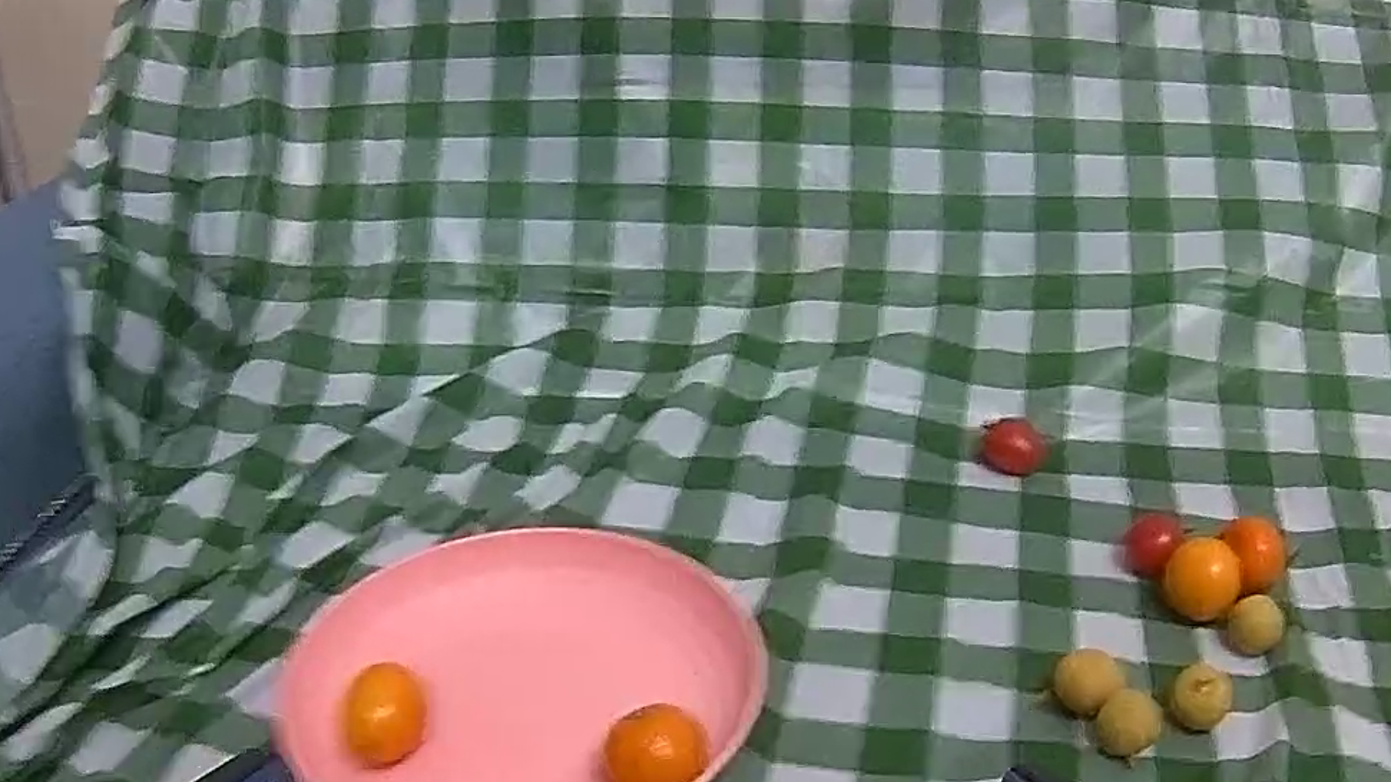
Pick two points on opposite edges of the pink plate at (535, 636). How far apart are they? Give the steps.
True span ≈ 19.8 cm
Edges: (274, 728), (766, 667)
Apparent span = sqrt((766 - 274)^2 + (728 - 667)^2) = 496 px
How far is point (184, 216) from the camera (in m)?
0.654
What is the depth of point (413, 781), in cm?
40.6
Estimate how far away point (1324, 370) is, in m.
0.551
